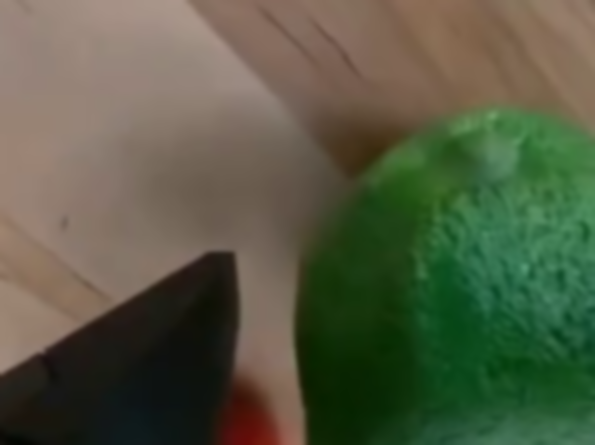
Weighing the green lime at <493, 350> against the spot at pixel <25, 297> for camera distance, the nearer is the green lime at <493, 350>.
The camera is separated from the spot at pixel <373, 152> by 107 millimeters.
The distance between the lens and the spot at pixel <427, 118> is 103 millimeters.
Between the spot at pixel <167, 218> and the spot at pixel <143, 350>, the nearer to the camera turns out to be the spot at pixel <143, 350>.
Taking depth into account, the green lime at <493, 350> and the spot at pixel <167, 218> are 54 millimeters apart.
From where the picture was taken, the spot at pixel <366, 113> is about 103 millimeters away.
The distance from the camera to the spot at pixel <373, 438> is 88 millimeters.
